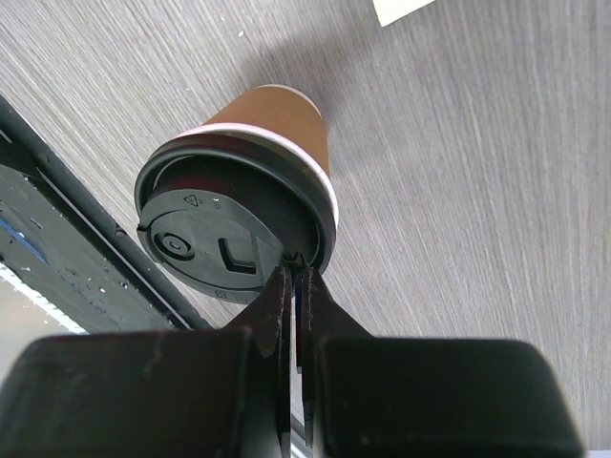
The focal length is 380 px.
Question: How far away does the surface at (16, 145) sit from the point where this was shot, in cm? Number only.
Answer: 28.8

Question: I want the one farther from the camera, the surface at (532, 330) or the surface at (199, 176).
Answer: surface at (532, 330)

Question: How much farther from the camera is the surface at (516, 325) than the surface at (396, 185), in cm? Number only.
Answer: 7.8

